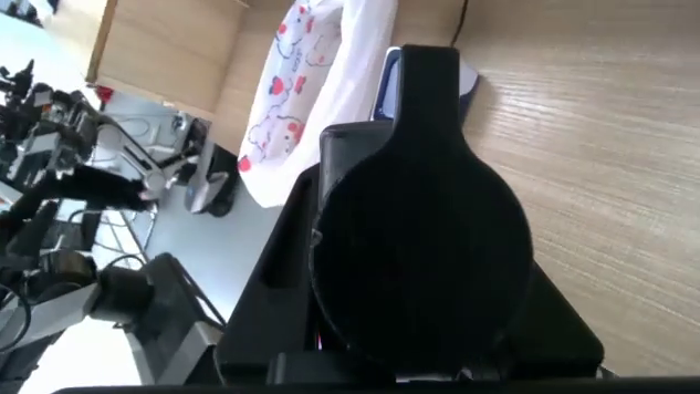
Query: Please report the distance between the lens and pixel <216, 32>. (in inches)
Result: 33.7 in
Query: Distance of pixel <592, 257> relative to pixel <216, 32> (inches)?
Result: 34.6 in
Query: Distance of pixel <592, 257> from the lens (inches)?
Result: 12.5 in
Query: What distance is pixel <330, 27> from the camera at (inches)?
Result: 23.2 in
